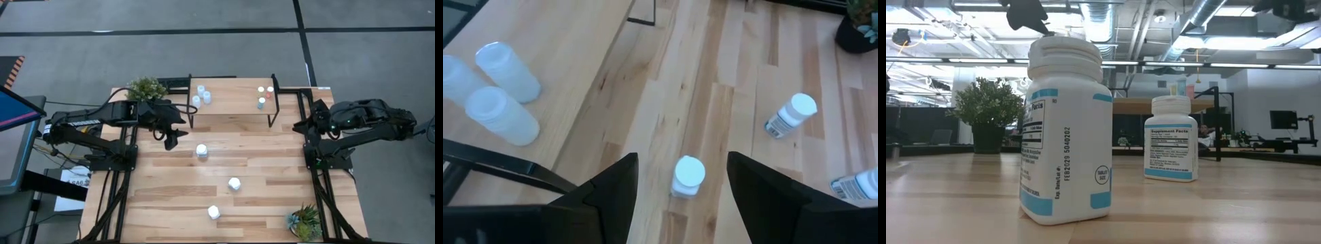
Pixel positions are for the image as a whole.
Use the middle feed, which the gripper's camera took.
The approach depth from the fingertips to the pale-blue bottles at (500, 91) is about 8.5 centimetres.
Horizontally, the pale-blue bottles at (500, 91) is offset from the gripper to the left.
